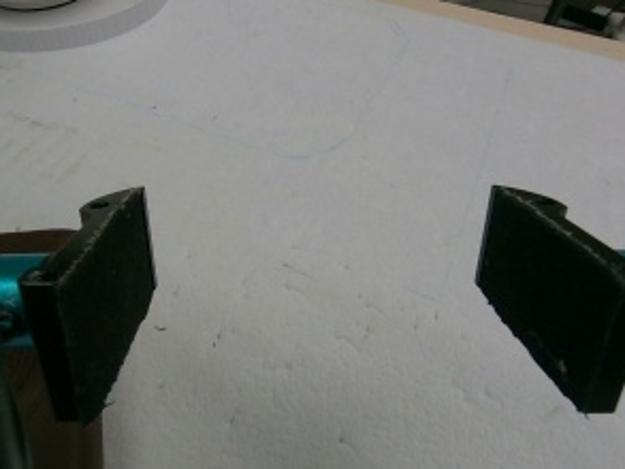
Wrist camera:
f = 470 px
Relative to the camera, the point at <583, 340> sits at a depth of eight centimetres.
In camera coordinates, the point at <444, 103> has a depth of twenty-nine centimetres.
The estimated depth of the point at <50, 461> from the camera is thirteen centimetres.
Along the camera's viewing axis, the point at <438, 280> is twenty centimetres out.
